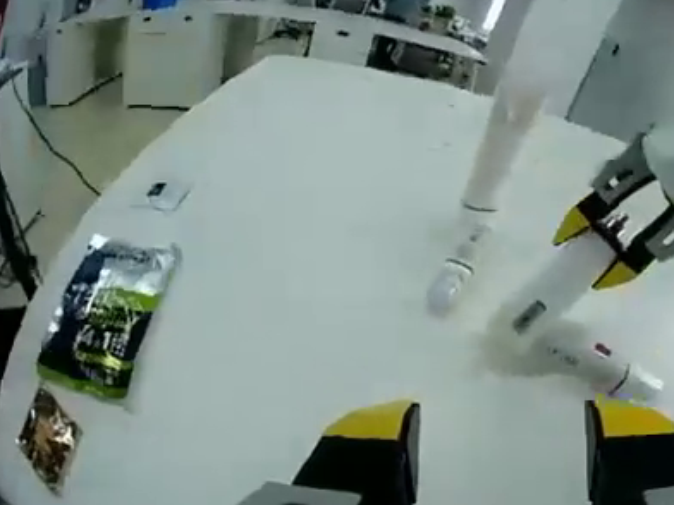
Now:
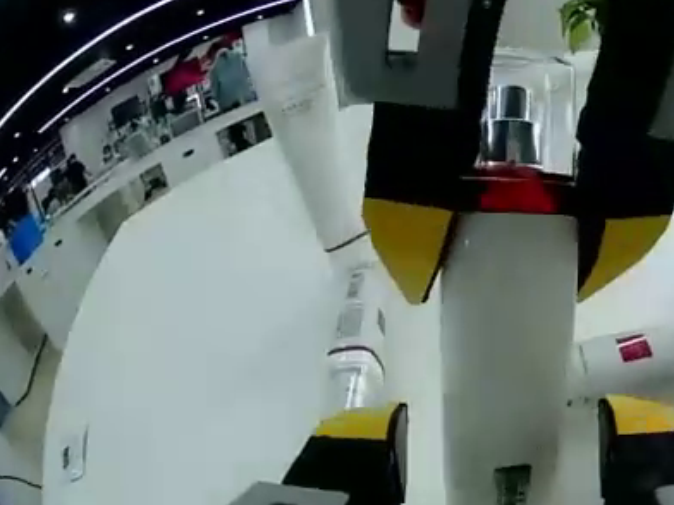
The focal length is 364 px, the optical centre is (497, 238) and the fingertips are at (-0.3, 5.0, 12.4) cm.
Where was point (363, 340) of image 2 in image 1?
[472, 265]
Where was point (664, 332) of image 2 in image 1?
[619, 359]
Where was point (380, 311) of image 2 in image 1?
[482, 258]
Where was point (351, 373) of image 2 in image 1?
[457, 278]
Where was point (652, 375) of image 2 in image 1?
[600, 371]
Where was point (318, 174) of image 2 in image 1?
[493, 165]
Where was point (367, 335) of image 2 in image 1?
[474, 264]
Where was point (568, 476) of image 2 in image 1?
[542, 394]
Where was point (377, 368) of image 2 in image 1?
[469, 283]
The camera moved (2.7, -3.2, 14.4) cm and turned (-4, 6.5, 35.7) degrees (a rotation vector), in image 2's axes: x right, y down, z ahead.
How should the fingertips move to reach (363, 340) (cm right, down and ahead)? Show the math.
Match in image 1: (472, 265)
Lens distortion: too large to triangulate
Estimated depth ~ 18.5 cm
Right of the camera ~ -7.4 cm
Down from the camera ~ 5.6 cm
Offset = (right, down, depth) - fingertips = (-7.4, 5.6, 18.5) - (-0.3, 5.0, 12.4) = (-7.1, 0.6, 6.1) cm
Between the fingers? no
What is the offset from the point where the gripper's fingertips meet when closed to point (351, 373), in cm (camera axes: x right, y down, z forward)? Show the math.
Match in image 1: (457, 278)
Lens distortion: too large to triangulate
Estimated depth ~ 16.8 cm
Right of the camera ~ -7.5 cm
Down from the camera ~ 7.0 cm
Offset = (right, down, depth) - fingertips = (-7.5, 7.0, 16.8) - (-0.3, 5.0, 12.4) = (-7.2, 2.0, 4.4) cm
Between the fingers? no
